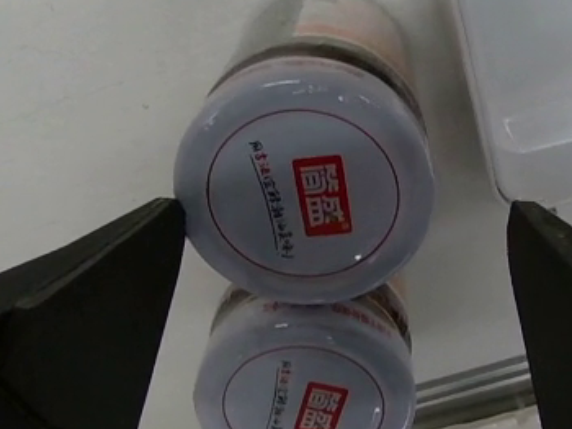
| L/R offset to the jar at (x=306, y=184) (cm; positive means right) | -0.8 |
